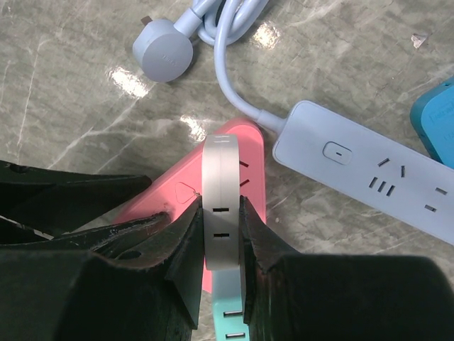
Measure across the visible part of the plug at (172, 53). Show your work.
Physical size ≈ 3.6 cm
Opposite edges: (161, 19), (180, 74)
Size in the image = √((180 - 161)² + (74 - 19)²) = 58 px
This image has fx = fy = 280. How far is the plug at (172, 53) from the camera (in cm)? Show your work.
Distance = focal length · physical size / size in the image = 280 · 3.6 / 58 = 17.4 cm
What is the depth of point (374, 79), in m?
0.188
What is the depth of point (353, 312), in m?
0.030
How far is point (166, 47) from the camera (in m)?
0.171
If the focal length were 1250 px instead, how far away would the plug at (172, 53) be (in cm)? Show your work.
Distance = focal length · physical size / size in the image = 1250 · 3.6 / 58 = 77.6 cm
